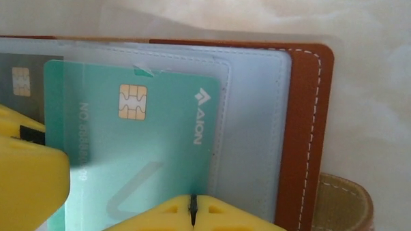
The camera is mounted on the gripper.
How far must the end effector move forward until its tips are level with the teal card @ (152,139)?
0.7 cm
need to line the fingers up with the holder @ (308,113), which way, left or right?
right
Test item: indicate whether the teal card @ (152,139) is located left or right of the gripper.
left
